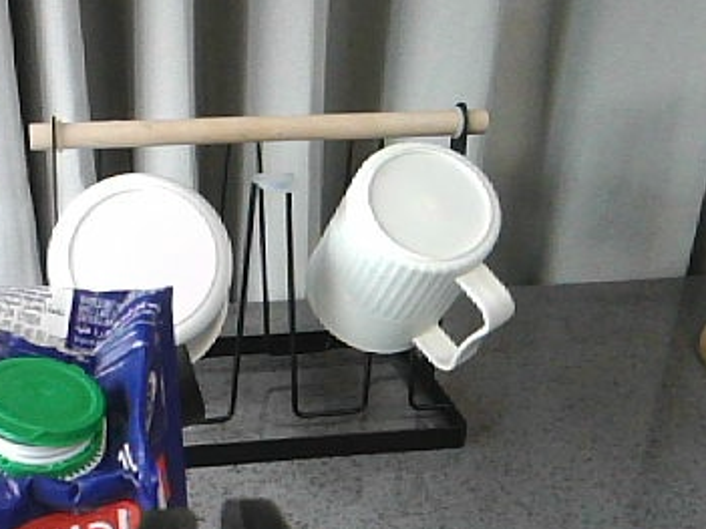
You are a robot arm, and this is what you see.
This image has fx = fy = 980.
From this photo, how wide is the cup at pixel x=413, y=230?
~99 mm.

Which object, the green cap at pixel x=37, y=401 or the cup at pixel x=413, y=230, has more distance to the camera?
The cup.

